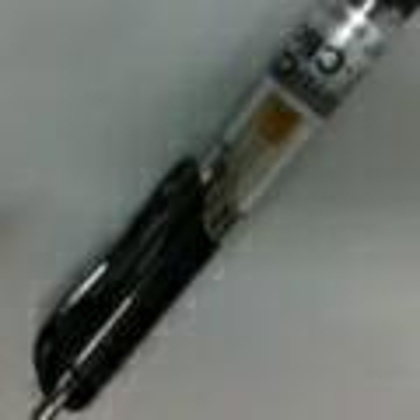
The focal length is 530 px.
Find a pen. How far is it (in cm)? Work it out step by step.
Pixel: (96, 327)
Edge pixels: (175, 166), (239, 220)
Span in pixels = √((239 - 175)² + (220 - 166)²) = 84 px
Actual span ≈ 1.4 cm
Depth = focal length × actual span / span in pixels = 530 × 1.4 / 84 = 8.8 cm
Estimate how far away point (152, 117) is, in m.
0.089
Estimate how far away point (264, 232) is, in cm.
9.7
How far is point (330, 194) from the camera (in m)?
0.094
